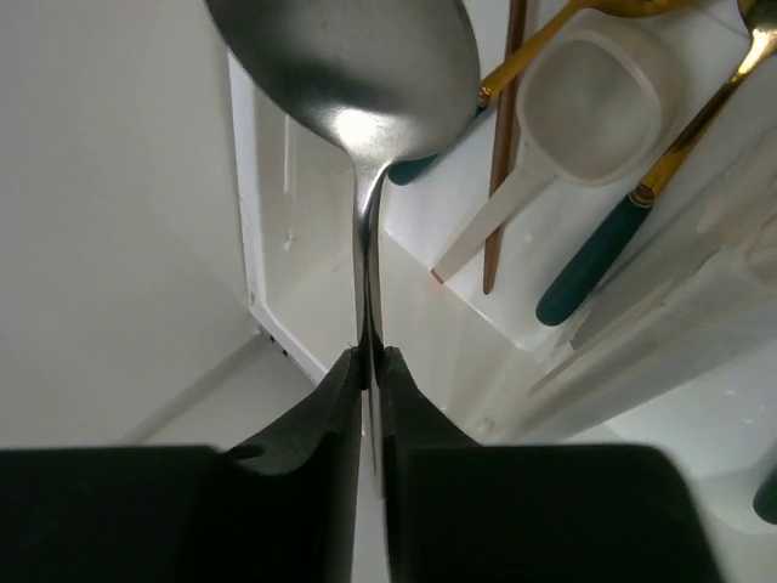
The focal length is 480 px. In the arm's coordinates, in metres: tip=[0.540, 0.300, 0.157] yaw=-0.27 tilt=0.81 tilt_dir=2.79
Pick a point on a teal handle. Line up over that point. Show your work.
Teal handle: at (578, 278)
Where the gripper would land: (567, 207)
Error right in the picture ~ 0.017 m
Error up in the picture ~ -0.027 m
Picture right, in the arm's axes = (cos(yaw), sin(yaw)) = (cos(-0.27), sin(-0.27)) = (0.964, -0.267)
Picture up, in the arm's axes = (-sin(yaw), cos(yaw)) = (0.267, 0.964)
Move = error right * picture right + error up * picture up = 0.017 * (0.964, -0.267) + (-0.027) * (0.267, 0.964) = (0.009, -0.031) m
New position = tip + move = (0.540, 0.300) + (0.009, -0.031) = (0.549, 0.269) m
Distance to move = sqrt(0.009**2 + (-0.031)**2) = 0.032 m
Lined up before moving (within 0.02 m)? 0.032 >= 0.02, so no
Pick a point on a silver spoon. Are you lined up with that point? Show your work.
Silver spoon: at (379, 75)
Where the gripper would land: (567, 207)
Error right in the picture ~ -0.010 m
Error up in the picture ~ 0.079 m
Picture right, in the arm's axes = (cos(yaw), sin(yaw)) = (cos(-0.27), sin(-0.27)) = (0.964, -0.267)
Picture up, in the arm's axes = (-sin(yaw), cos(yaw)) = (0.267, 0.964)
Move = error right * picture right + error up * picture up = -0.010 * (0.964, -0.267) + 0.079 * (0.267, 0.964) = (0.011, 0.079) m
New position = tip + move = (0.540, 0.300) + (0.011, 0.079) = (0.551, 0.379) m
Distance to move = sqrt(0.011**2 + 0.079**2) = 0.080 m
Lined up (within 0.02 m)? 0.080 >= 0.02, so no
